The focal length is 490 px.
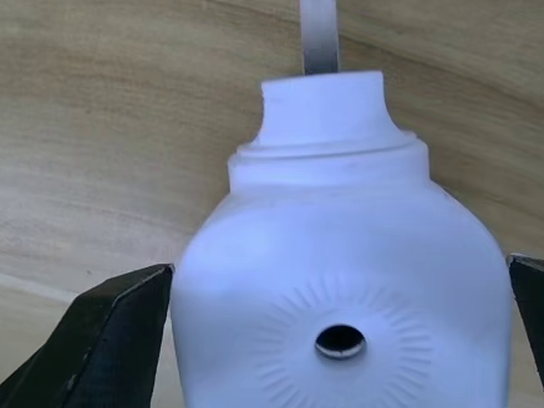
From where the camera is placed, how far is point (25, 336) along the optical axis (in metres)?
0.13

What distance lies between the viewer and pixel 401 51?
102 millimetres

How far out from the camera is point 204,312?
0.270 ft

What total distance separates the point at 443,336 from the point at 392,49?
60 millimetres

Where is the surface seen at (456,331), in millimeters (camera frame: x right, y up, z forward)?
(31, -21, 78)

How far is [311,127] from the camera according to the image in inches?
3.36

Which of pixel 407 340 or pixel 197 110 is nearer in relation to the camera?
pixel 407 340

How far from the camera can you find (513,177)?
0.349ft

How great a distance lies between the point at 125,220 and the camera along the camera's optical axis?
12.0 centimetres

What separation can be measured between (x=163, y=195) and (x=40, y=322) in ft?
0.17

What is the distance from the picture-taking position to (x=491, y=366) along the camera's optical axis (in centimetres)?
7.8

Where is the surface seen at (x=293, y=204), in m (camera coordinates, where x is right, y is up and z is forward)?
(0.004, 0.000, 0.081)

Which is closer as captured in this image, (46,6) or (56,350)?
(56,350)

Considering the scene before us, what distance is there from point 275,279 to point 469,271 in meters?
0.03

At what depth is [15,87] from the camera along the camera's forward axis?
114 mm

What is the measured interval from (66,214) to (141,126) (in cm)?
3.0

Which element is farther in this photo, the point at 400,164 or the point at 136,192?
the point at 136,192

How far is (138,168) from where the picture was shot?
0.378 ft

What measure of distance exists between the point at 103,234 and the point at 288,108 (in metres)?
0.06

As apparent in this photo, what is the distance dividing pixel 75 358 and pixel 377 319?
0.05 metres

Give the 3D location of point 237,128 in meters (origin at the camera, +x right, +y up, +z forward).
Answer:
(-0.008, 0.017, 0.110)
